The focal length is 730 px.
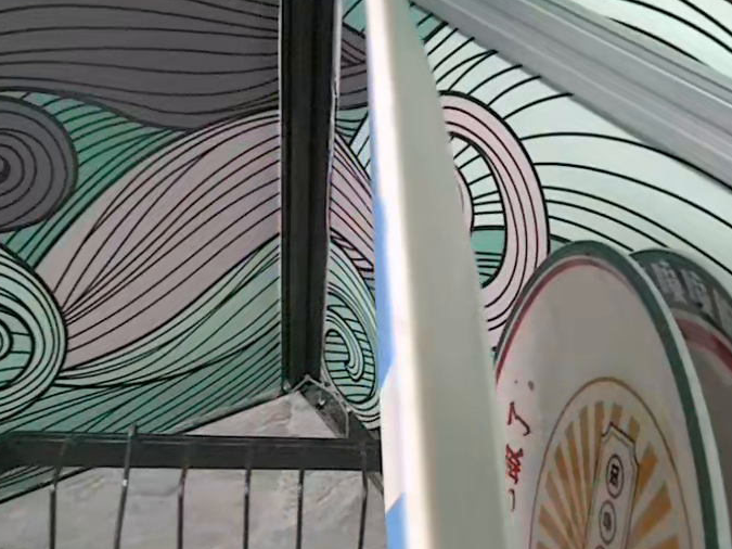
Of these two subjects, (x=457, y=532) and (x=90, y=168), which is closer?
(x=457, y=532)

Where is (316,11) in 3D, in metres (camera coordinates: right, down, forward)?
(-0.031, -0.184, 0.584)

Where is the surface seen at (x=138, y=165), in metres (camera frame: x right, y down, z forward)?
(-0.162, -0.073, 0.594)

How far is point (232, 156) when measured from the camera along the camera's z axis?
63.0 cm

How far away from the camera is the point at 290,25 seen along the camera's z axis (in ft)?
1.942

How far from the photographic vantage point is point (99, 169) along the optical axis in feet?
1.909

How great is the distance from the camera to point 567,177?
1.393 feet

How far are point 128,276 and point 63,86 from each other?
14.9 cm

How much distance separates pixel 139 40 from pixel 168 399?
30.3 centimetres

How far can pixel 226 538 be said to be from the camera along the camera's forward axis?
1.905 ft

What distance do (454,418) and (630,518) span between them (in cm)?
13.3

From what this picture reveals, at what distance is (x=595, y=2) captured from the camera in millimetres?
379

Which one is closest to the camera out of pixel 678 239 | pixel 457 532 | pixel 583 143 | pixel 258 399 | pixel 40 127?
pixel 457 532

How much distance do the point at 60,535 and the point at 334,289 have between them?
284 mm

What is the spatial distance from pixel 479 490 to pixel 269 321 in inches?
26.12

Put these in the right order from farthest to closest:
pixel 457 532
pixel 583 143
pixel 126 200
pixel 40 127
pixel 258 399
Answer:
pixel 258 399 → pixel 126 200 → pixel 40 127 → pixel 583 143 → pixel 457 532

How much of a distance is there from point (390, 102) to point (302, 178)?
22.58 inches

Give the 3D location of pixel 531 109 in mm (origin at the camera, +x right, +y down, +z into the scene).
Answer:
(102, -92, 436)

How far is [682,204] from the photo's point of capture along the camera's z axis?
359mm

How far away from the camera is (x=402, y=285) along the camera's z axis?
0.075m

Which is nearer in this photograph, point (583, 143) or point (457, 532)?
point (457, 532)

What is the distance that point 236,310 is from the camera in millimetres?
705

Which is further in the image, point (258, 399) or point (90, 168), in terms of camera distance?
point (258, 399)
